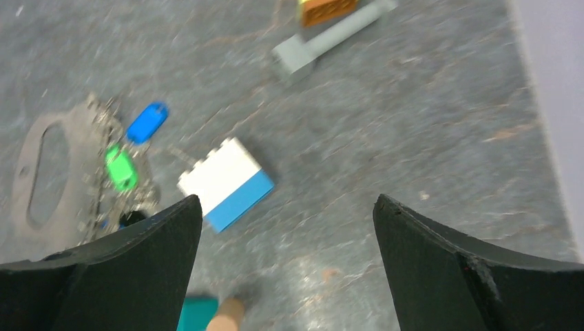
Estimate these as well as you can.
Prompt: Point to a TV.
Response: There isn't a TV in this view.

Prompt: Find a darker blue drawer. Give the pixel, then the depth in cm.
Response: This photo doesn't show any darker blue drawer.

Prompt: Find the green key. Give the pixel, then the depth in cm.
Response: (122, 167), 28.9 cm

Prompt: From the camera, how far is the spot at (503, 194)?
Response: That's 30.8 cm.

